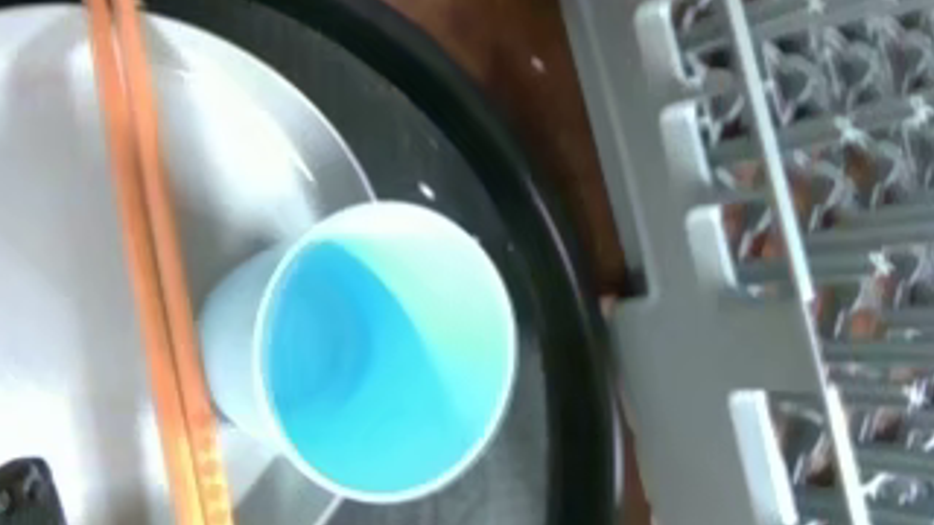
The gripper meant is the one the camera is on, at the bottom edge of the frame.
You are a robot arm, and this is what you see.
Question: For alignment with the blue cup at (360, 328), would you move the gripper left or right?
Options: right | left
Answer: left

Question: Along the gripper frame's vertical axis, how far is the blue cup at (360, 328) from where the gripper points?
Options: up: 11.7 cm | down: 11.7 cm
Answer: down: 11.7 cm

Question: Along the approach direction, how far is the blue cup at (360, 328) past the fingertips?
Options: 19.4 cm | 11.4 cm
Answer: 19.4 cm

